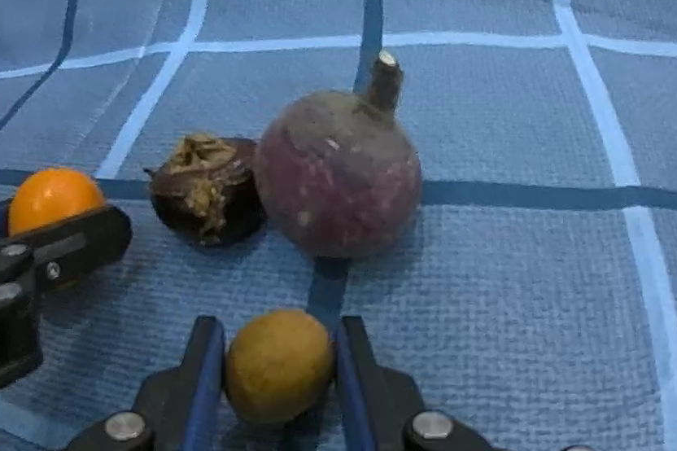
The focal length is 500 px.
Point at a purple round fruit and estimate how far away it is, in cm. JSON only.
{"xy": [336, 166], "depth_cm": 12.8}
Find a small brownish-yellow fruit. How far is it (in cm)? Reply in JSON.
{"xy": [281, 353], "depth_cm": 10.8}
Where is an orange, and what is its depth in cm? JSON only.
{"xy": [51, 195], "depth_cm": 15.2}
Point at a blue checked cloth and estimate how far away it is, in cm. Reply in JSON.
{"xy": [625, 265], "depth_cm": 12.7}
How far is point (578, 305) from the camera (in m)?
0.124
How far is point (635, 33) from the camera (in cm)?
19.7
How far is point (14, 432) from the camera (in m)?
0.132
